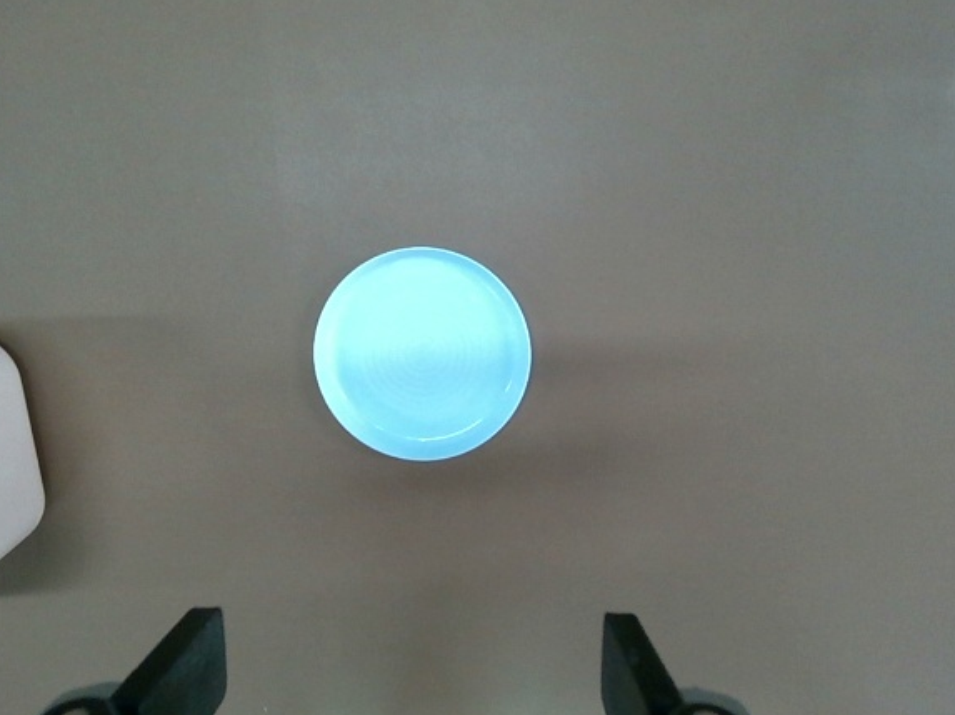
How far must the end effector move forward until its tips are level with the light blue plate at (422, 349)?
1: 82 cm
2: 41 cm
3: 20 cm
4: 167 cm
2

